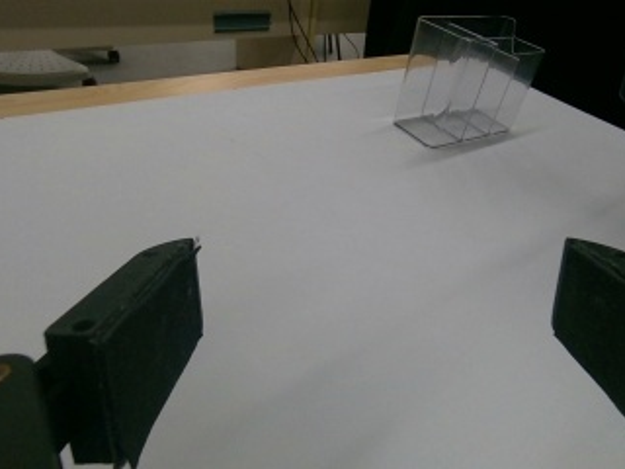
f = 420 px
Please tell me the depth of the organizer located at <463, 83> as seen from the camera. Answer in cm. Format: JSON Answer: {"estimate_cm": 35.9}
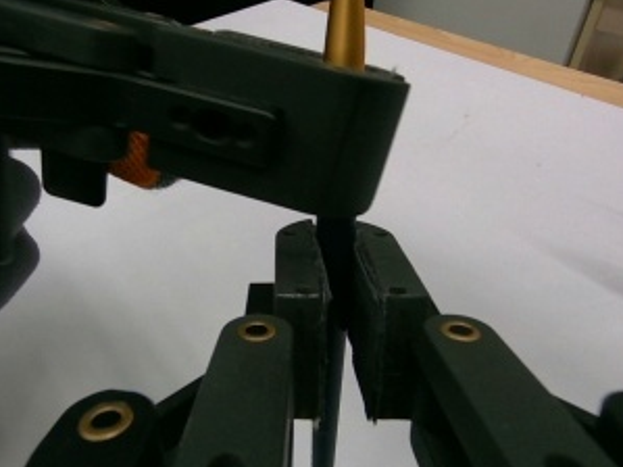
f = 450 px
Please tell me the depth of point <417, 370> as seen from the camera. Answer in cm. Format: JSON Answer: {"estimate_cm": 7.6}
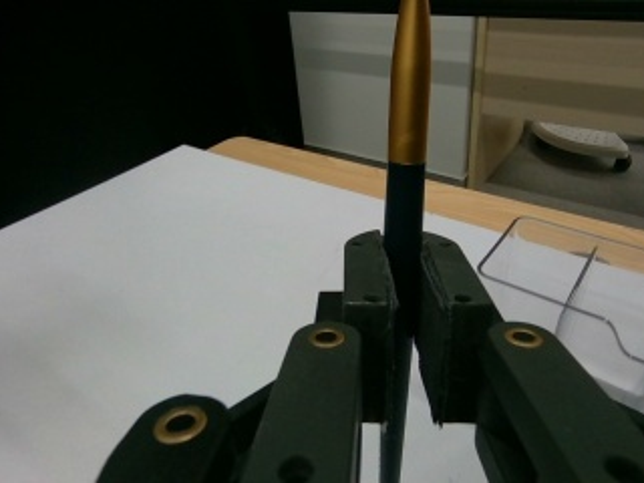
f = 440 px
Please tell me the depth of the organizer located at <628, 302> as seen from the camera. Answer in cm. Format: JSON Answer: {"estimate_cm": 21.5}
